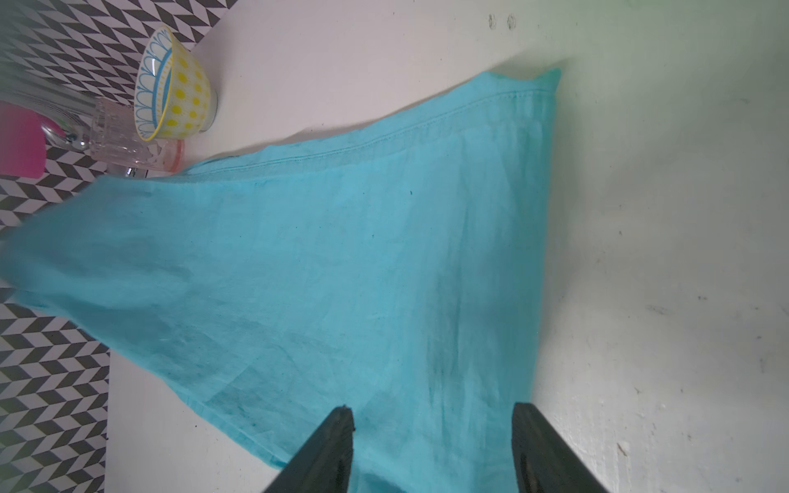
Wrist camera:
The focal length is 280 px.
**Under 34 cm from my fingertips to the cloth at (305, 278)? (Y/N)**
Y

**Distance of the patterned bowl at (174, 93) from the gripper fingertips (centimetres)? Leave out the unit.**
39.1

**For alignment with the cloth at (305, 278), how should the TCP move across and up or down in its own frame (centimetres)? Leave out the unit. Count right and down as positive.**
[-8.8, 2.6]

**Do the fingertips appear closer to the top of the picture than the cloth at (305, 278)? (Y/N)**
N

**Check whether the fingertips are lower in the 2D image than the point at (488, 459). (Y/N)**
N

